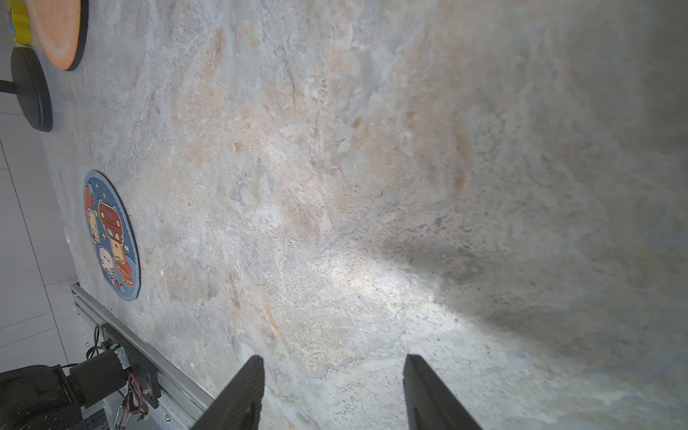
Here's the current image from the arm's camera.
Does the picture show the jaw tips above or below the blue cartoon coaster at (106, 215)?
Below
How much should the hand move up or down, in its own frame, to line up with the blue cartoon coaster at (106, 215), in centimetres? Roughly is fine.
6 cm down
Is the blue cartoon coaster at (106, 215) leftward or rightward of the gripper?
Left
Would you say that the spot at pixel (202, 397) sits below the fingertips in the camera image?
Yes
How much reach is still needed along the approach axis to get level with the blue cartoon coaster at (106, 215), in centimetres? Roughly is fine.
Approximately 25 cm
